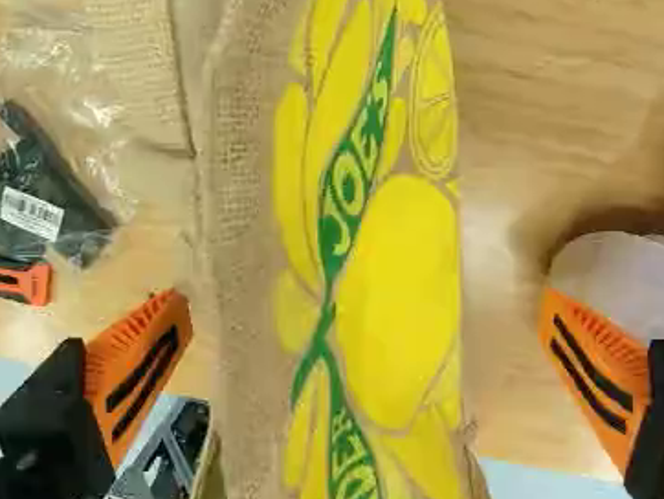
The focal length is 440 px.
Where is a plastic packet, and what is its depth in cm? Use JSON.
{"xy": [50, 189], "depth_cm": 39.7}
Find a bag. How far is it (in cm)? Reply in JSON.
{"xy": [340, 474], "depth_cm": 20.3}
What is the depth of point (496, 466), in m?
1.281
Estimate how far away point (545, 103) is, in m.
0.386
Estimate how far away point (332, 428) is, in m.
0.200
